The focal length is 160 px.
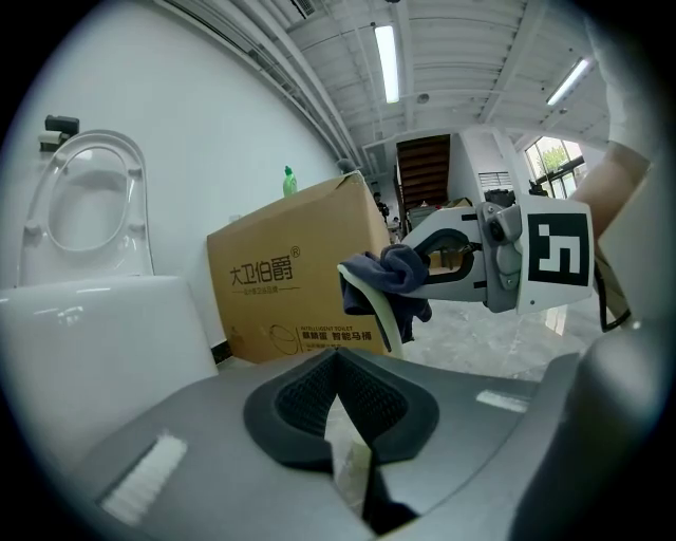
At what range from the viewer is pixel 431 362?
0.483 m

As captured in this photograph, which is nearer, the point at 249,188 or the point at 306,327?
the point at 306,327

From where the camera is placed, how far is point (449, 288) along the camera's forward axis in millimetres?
142

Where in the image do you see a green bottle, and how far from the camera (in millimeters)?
(287, 181), 620 millimeters

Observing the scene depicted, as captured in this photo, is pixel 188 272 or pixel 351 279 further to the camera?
pixel 188 272

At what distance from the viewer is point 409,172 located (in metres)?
3.386

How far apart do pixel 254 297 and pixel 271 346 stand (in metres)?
0.206

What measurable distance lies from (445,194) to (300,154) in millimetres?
4085

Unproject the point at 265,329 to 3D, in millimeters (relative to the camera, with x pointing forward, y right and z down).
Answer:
(570, -278, 232)

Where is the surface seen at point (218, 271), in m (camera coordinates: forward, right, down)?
(0.656, -0.564, 0.007)

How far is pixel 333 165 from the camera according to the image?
9.130 feet

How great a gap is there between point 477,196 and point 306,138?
3.192m

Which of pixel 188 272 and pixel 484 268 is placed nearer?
pixel 484 268

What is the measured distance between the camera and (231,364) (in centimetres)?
64.6

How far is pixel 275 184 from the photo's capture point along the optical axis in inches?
48.66

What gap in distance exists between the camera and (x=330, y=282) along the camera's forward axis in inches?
17.74

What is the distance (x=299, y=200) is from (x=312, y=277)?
0.784 ft

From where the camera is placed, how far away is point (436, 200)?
3.884 meters
